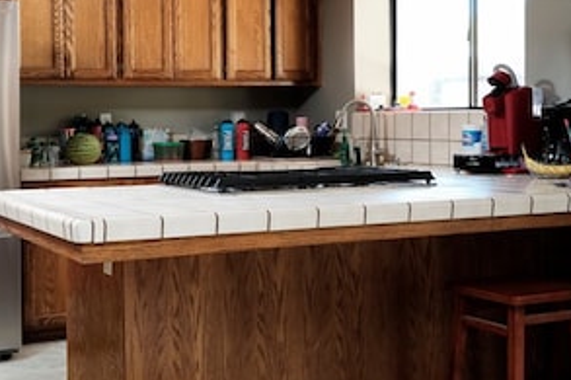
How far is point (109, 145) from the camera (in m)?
5.770
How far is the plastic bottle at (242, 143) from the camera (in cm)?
605.5
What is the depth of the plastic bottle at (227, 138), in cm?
600.4
